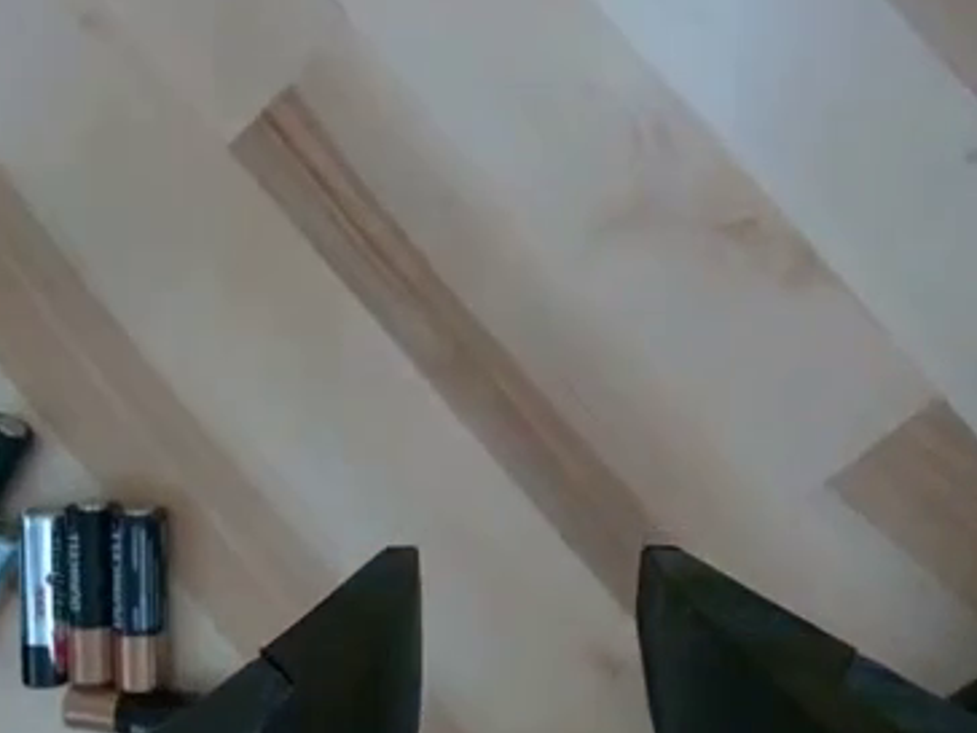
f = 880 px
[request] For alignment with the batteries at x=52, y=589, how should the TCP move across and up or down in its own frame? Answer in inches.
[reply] Move the gripper 4.5 inches to the left and 2.5 inches down.
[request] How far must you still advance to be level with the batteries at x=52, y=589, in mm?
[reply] The batteries at x=52, y=589 is 110 millimeters ahead.
